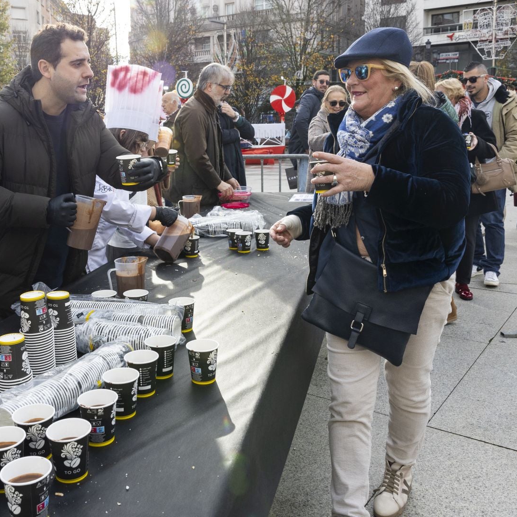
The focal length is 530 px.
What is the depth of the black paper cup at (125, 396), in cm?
152.2
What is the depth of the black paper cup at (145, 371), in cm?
165.6
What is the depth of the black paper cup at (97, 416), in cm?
138.5
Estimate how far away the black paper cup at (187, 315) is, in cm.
216.6
